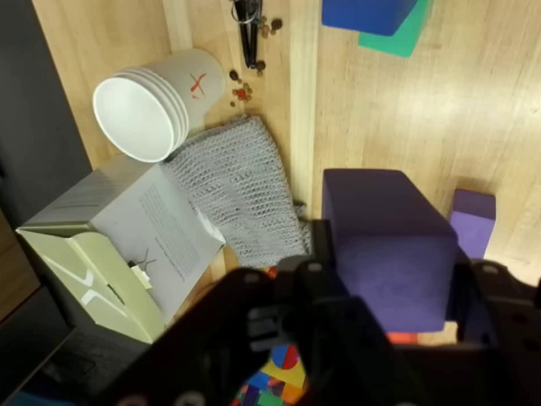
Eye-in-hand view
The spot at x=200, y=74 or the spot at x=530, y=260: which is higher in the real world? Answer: The spot at x=200, y=74 is higher.
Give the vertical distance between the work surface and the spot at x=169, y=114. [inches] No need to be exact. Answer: Its height is 4 inches.
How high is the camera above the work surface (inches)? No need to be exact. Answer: It's 14 inches up.
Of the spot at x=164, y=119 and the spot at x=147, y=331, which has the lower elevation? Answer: The spot at x=164, y=119 is lower.
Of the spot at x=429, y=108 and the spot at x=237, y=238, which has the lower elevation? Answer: It's the spot at x=429, y=108.
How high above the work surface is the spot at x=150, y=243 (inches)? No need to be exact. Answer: Its height is 4 inches.
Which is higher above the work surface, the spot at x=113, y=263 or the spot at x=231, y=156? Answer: The spot at x=113, y=263 is higher.
